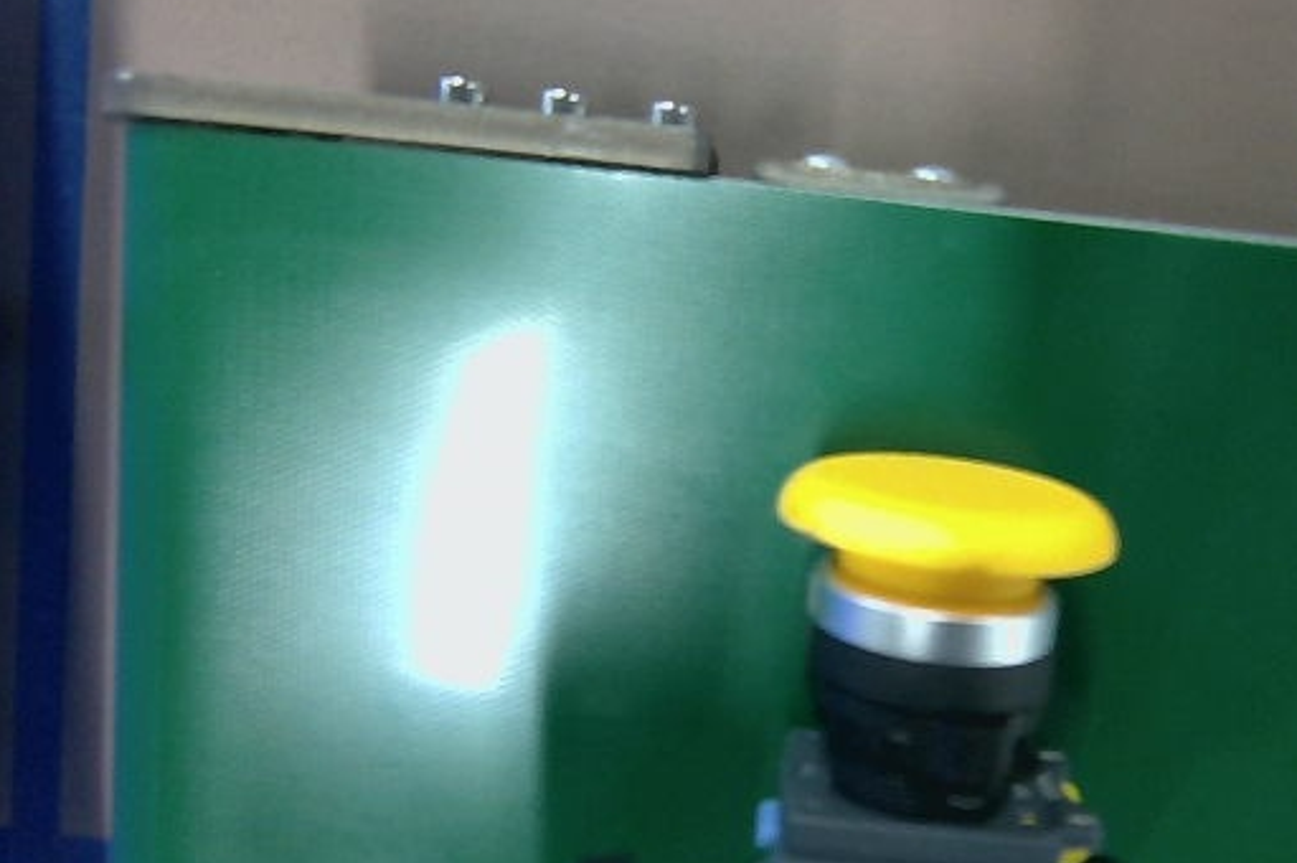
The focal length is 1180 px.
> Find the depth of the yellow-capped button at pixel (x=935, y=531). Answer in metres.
0.139 metres or so.
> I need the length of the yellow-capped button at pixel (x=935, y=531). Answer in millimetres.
About 42 millimetres, I think.
